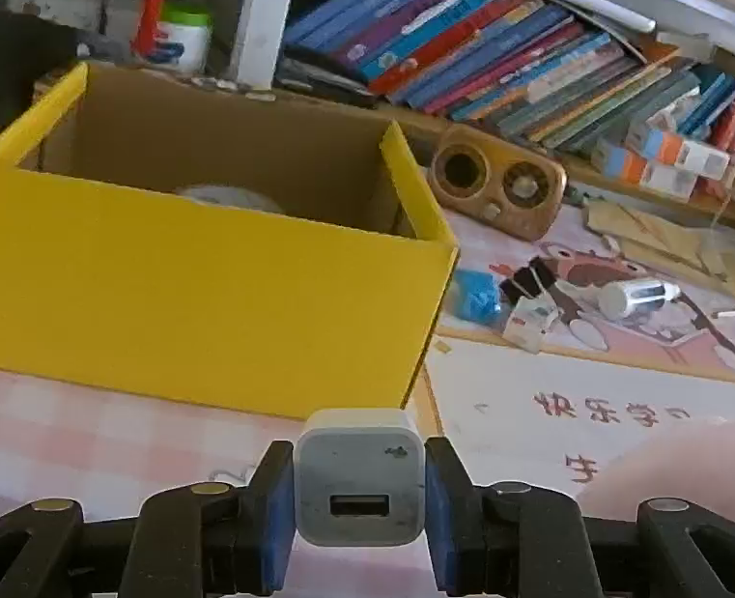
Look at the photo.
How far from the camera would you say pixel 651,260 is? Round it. Around 76 centimeters.
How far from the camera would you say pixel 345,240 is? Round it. Around 33 centimeters.
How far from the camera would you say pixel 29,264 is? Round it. Around 32 centimeters.
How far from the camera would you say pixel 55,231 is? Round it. Around 31 centimeters.
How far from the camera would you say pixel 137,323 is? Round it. Around 34 centimeters.
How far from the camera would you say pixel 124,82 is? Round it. Around 48 centimeters.
